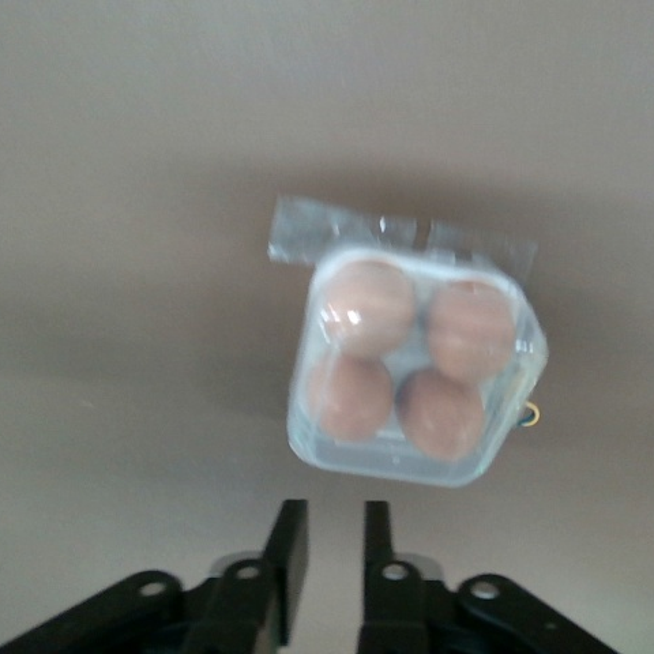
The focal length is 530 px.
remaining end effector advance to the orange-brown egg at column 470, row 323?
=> The orange-brown egg at column 470, row 323 is 7.8 cm ahead.
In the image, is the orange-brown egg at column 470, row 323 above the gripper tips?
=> Yep.
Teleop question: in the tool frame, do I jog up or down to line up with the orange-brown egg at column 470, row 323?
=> It's up.
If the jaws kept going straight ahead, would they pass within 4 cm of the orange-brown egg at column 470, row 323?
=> nope
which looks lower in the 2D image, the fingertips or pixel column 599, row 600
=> In the 2D image, pixel column 599, row 600 appears lower than the fingertips.
